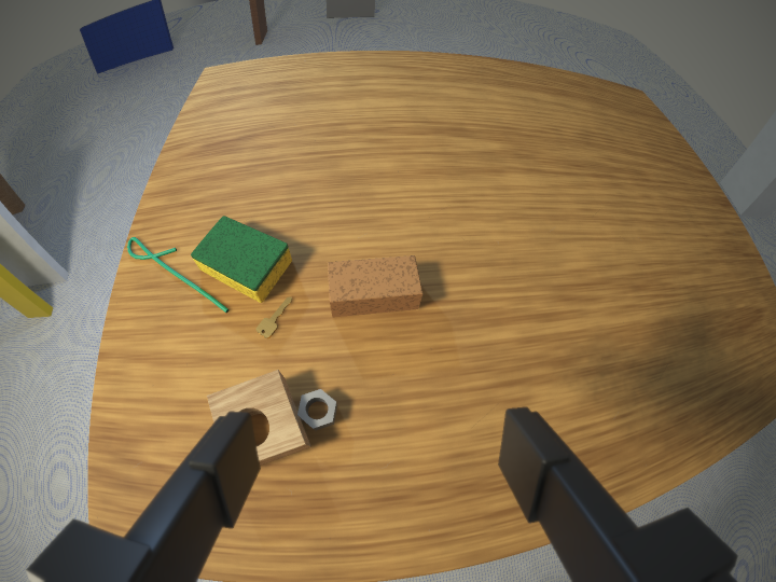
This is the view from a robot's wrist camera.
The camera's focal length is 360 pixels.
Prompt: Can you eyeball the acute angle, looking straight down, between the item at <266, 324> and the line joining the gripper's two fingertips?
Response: 57 deg.

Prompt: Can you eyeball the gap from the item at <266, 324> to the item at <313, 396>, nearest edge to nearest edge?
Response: 7 cm.

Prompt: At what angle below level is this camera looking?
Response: 61 deg.

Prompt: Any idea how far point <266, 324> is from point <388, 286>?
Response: 13 cm.

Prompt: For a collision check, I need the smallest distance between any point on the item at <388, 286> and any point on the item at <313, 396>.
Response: 8 cm.

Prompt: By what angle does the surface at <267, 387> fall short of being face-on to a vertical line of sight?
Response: 0 deg.

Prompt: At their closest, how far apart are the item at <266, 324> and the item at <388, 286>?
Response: 4 cm.

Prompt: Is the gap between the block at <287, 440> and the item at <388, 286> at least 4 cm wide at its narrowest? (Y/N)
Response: Y.

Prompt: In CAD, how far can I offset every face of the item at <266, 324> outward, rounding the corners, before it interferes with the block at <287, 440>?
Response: 5 cm.

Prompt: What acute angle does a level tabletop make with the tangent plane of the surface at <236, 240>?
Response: 0 deg.

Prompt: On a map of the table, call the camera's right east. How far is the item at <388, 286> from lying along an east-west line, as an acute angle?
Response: 8 deg.

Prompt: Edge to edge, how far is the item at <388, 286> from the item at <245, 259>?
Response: 5 cm.

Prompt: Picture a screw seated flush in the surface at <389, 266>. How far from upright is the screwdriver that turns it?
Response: 0 deg.

